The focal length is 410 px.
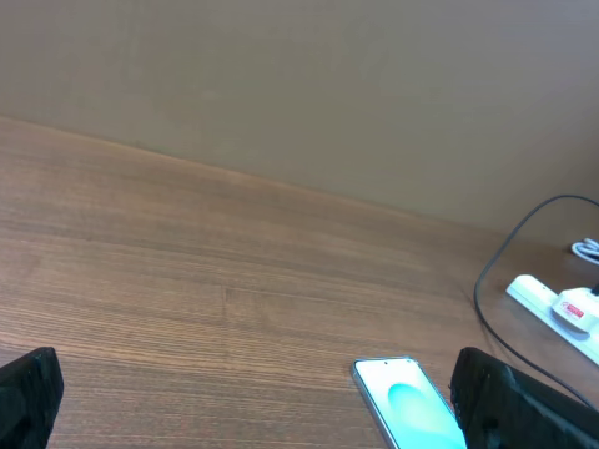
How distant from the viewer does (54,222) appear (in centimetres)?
37.0

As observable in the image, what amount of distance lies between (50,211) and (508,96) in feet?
2.169

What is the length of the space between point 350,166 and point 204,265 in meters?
0.345

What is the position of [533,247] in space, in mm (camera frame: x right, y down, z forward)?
(434, 43, 795)

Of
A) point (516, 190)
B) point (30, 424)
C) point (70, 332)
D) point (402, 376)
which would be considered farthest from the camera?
point (516, 190)

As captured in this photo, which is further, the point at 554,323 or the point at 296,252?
the point at 554,323

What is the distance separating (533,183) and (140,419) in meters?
0.759

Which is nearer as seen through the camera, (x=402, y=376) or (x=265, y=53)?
(x=402, y=376)

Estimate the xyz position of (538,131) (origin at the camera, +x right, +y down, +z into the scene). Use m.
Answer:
(0.393, -0.154, 0.706)

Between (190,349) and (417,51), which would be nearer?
(190,349)

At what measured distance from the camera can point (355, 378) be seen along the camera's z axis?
1.122 feet

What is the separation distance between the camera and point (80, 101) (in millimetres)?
522

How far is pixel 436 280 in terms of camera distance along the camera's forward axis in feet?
1.794

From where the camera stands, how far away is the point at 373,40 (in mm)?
566

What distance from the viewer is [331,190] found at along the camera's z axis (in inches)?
26.81

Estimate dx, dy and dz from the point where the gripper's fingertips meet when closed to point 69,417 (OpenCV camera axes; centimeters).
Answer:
(-12.7, 8.1, 13.3)

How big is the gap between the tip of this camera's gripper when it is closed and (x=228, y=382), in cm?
21.8

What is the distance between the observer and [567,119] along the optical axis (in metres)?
0.705

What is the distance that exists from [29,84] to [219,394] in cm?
47.8

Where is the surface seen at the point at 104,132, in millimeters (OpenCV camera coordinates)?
(-278, -131, 551)

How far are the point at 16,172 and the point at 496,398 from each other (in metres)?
0.491

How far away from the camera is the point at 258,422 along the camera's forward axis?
0.274 meters

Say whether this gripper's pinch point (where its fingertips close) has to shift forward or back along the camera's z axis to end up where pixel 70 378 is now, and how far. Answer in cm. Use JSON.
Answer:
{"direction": "forward", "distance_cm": 15.4}

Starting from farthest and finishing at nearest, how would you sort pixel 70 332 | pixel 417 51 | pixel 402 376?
pixel 417 51
pixel 402 376
pixel 70 332

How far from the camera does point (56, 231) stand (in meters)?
0.361

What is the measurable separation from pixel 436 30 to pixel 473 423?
0.597 metres

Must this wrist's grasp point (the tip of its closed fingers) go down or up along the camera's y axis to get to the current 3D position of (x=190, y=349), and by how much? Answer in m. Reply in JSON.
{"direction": "down", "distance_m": 0.062}
